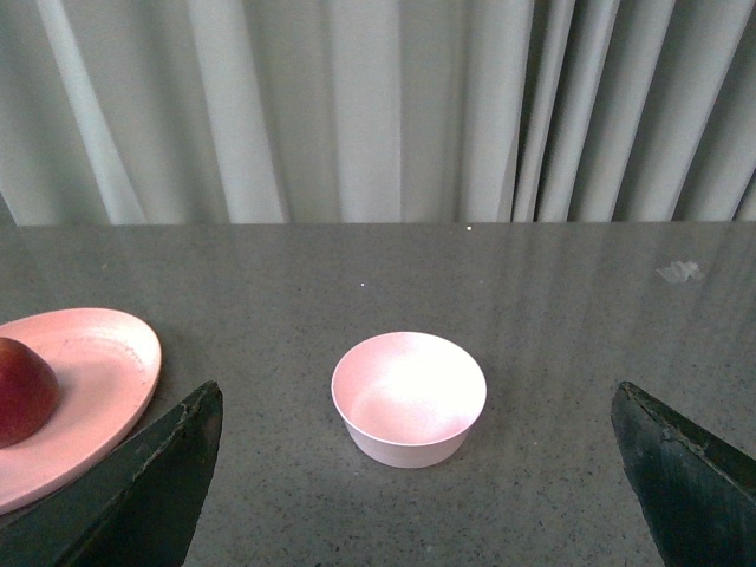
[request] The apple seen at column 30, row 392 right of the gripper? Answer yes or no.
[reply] no
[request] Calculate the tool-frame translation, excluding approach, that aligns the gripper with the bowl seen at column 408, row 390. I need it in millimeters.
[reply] right by 18 millimeters and down by 220 millimeters
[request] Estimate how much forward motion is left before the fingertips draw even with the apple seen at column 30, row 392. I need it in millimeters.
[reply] 201 millimeters
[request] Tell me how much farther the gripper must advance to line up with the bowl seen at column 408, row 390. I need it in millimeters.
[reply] 244 millimeters
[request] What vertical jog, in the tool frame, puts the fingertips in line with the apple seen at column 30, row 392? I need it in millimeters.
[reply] down by 186 millimeters
